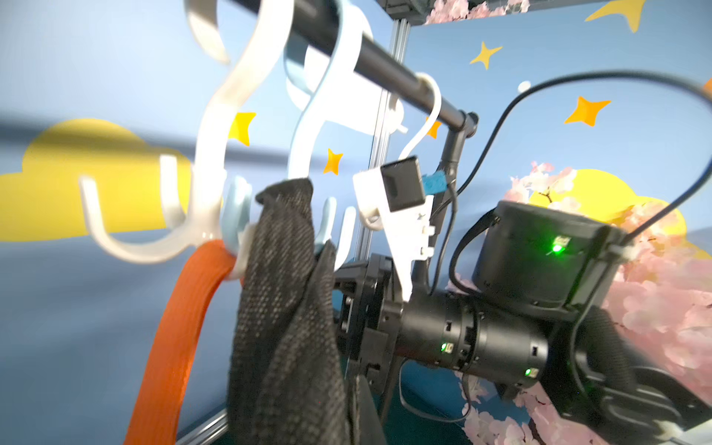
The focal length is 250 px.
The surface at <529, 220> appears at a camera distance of 15.1cm.
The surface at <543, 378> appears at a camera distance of 17.2cm.
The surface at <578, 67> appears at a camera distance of 48.1cm.
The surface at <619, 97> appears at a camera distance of 45.7cm.
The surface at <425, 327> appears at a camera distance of 17.6cm.
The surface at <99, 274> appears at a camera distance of 32.8cm.
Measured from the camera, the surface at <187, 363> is 8.5cm away.
